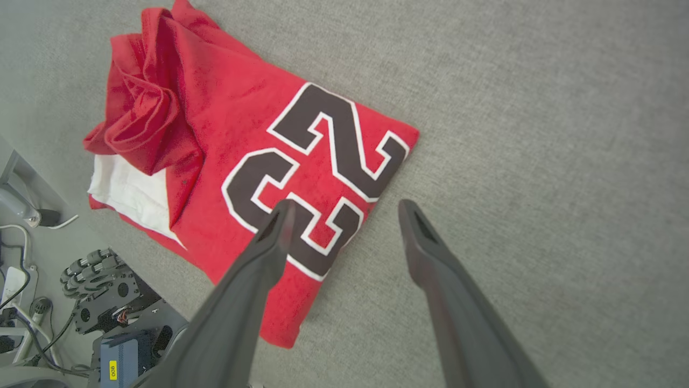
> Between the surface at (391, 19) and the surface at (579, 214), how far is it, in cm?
16.6 cm
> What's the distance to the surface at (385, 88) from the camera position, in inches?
6.7 in
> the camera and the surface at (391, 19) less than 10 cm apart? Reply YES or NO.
NO
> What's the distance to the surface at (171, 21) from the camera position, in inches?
6.4 in
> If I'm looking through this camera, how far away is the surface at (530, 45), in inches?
6.2 in
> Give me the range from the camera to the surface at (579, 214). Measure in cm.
14.1 cm
